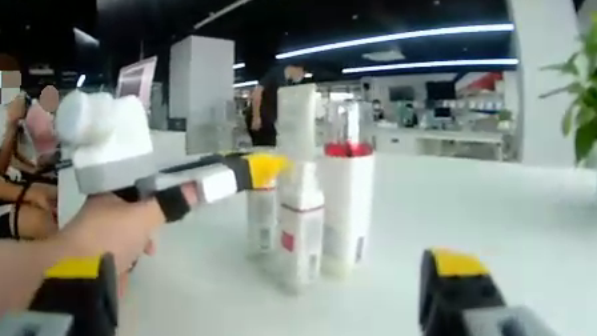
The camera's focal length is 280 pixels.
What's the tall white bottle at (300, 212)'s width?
0.035 m.
